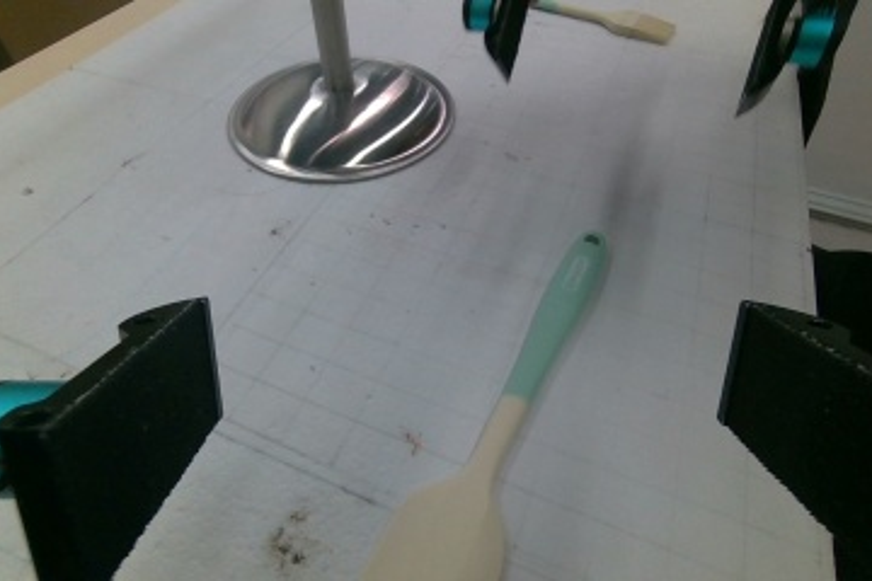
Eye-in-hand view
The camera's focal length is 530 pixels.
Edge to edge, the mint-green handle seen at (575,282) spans two centimetres.
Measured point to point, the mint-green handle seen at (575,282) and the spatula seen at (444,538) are thirteen centimetres apart.
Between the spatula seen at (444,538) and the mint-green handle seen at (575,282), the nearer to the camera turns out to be the spatula.
